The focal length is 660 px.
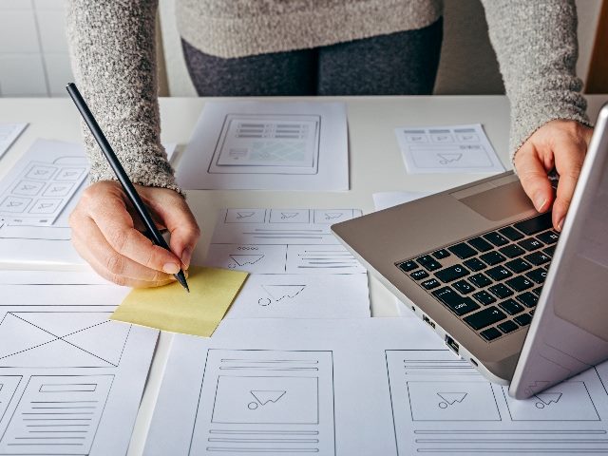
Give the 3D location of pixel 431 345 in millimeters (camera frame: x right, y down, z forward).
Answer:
(103, 95, 532)

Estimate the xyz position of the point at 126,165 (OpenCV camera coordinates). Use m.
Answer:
(-0.18, -0.06, 0.69)

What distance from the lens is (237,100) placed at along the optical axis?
1.01 m

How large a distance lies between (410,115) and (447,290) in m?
0.47

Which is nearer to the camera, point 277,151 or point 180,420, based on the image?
point 180,420

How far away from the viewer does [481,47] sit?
1.71 meters

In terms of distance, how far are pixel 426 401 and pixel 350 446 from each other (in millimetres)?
70

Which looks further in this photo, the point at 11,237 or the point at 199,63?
the point at 199,63

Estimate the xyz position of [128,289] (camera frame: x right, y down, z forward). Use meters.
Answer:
(-0.16, 0.06, 0.61)

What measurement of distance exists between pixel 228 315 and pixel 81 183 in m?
0.33

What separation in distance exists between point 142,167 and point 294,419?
0.33 m

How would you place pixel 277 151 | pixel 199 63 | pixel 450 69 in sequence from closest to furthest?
1. pixel 277 151
2. pixel 199 63
3. pixel 450 69

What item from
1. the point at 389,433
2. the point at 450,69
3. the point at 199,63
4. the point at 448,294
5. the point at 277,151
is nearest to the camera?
the point at 389,433

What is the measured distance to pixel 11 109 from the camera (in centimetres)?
99

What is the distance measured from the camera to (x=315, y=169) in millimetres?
816

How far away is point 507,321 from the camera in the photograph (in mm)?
506

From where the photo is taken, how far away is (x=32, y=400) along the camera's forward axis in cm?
49

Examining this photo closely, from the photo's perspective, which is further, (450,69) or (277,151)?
(450,69)

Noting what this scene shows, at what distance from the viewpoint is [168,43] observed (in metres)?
1.76

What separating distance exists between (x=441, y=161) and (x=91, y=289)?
452 mm

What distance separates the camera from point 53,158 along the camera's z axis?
0.86 meters

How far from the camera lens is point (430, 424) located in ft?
1.53

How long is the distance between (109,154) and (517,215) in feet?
1.31
